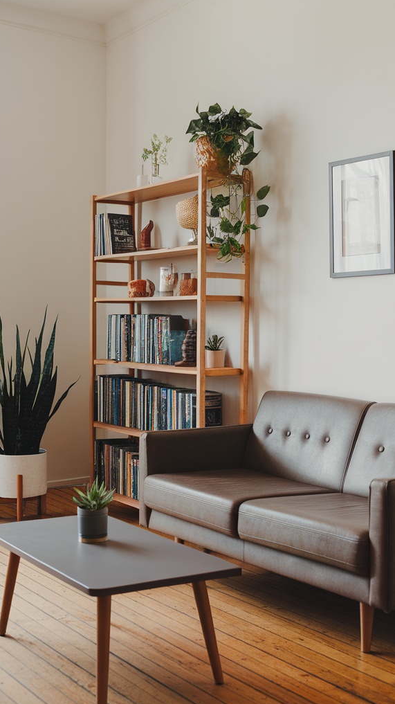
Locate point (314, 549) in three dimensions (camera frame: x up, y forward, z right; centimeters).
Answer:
(-69, 284, 41)

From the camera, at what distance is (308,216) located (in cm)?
398

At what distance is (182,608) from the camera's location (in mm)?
3193

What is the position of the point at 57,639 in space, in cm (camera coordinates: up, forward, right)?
(-101, 285, -49)

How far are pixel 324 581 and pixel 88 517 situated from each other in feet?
2.84

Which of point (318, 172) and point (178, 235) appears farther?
point (178, 235)

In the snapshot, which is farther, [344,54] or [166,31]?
[166,31]

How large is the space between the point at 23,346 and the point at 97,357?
0.64 metres

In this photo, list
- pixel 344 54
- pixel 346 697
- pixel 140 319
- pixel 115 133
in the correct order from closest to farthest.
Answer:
pixel 346 697 < pixel 344 54 < pixel 140 319 < pixel 115 133

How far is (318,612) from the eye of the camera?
319 cm

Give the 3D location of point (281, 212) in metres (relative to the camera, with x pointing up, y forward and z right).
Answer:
(0.71, 4.14, 0.43)

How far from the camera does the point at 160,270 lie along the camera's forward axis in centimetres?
492

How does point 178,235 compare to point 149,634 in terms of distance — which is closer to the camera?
point 149,634

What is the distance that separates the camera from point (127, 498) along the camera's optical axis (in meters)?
4.69

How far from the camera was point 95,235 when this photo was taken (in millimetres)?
5085

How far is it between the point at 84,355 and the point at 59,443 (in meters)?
0.63

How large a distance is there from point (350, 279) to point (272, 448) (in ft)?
2.86

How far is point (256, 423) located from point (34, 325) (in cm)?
204

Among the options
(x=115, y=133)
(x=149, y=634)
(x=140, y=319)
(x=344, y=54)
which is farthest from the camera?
(x=115, y=133)

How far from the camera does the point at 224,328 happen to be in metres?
4.53

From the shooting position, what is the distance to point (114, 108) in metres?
5.58

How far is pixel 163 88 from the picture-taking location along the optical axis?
5039 mm

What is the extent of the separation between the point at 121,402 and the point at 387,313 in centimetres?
190
